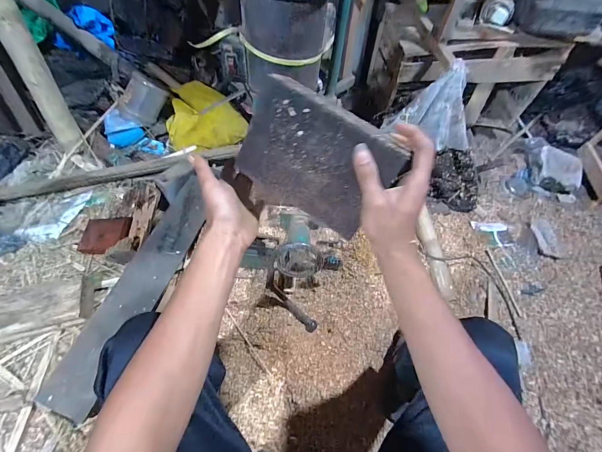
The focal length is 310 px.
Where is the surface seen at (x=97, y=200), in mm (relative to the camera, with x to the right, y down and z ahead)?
(-713, -91, 1077)

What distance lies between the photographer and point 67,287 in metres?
0.829

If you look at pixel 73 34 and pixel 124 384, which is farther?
pixel 73 34

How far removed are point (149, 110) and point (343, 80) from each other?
0.789 metres

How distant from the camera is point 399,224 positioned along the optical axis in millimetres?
332

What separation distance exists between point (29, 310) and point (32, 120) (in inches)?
32.58

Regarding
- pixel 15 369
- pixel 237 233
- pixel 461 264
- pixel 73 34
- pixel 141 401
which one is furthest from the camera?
pixel 73 34

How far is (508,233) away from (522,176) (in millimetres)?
396

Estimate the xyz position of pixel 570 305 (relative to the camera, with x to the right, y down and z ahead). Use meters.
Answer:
(0.864, 0.254, 0.988)

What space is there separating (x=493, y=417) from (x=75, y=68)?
5.542 feet

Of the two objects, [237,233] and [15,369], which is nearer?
[237,233]

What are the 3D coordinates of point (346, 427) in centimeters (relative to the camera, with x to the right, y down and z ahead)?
(11.2, 49.6, 75.8)

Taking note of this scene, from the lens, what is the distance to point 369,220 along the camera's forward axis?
1.085 ft

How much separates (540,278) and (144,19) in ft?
5.778

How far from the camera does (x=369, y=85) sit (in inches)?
58.46

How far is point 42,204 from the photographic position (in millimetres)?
1041

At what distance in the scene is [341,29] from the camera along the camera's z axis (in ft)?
1.869

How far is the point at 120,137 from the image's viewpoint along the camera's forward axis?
1.254 metres

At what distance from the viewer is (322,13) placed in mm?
423

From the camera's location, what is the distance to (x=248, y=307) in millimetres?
883

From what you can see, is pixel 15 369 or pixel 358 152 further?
pixel 15 369

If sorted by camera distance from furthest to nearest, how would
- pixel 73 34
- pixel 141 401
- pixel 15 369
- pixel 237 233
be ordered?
pixel 73 34 → pixel 15 369 → pixel 237 233 → pixel 141 401

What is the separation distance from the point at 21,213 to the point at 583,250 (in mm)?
1990
